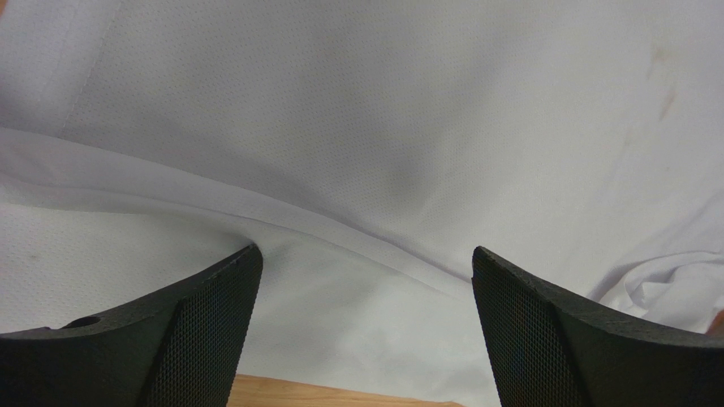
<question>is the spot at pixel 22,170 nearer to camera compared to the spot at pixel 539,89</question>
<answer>Yes</answer>
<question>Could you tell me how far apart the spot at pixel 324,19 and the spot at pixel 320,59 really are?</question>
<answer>A straight line from the spot at pixel 324,19 to the spot at pixel 320,59 would be 0.5 inches long.</answer>
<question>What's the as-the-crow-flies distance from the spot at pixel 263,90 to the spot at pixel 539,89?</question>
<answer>The estimated distance from the spot at pixel 539,89 to the spot at pixel 263,90 is 4.8 inches.</answer>
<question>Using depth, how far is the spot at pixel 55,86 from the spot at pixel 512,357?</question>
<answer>A straight line from the spot at pixel 55,86 to the spot at pixel 512,357 would be 6.0 inches long.</answer>
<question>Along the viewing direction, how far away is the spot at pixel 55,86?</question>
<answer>Judging by eye, the spot at pixel 55,86 is 4.0 inches from the camera.</answer>
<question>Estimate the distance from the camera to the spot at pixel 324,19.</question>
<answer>The depth of the spot at pixel 324,19 is 4.7 inches.</answer>
